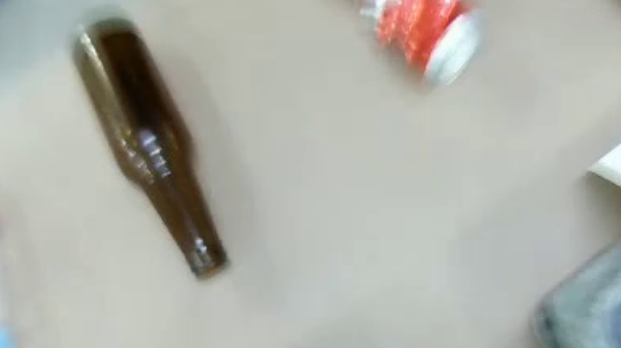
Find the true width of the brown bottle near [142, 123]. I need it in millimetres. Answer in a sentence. The brown bottle near [142, 123] measures 48 millimetres across.
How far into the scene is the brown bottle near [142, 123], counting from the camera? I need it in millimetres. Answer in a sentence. The brown bottle near [142, 123] lies at roughly 369 millimetres from the camera.
